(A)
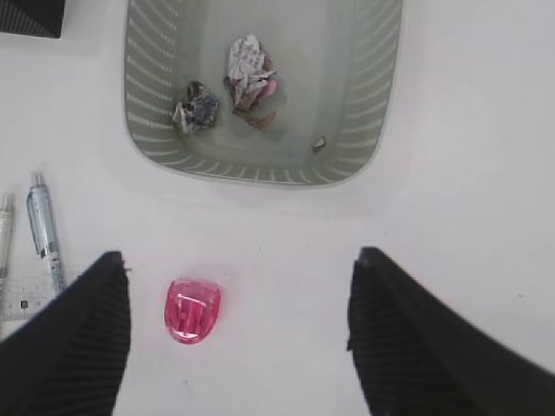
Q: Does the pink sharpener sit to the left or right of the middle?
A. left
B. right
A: A. left
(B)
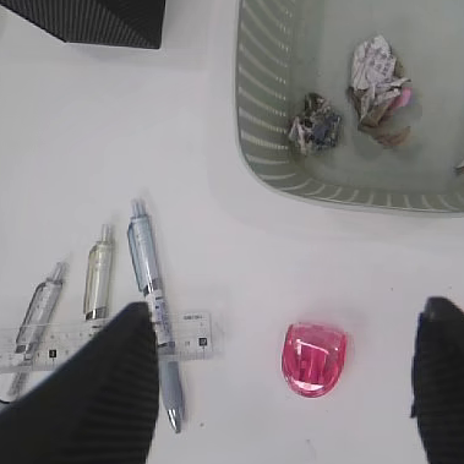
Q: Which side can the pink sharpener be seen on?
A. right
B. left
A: A. right
